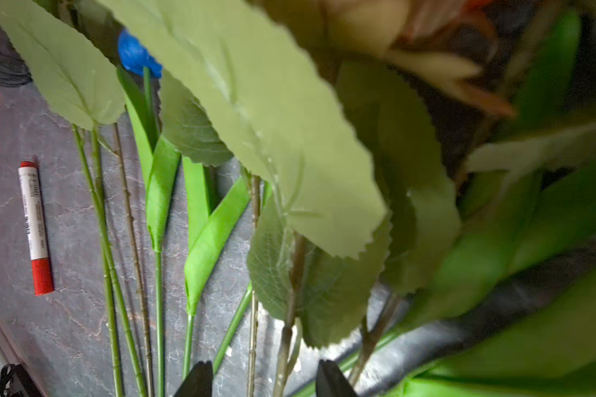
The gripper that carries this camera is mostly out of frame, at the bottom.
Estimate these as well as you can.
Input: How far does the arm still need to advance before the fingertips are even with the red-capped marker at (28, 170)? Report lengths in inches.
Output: 9.4 inches
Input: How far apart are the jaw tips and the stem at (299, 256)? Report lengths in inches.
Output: 1.7 inches
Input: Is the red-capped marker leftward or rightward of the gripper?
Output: left
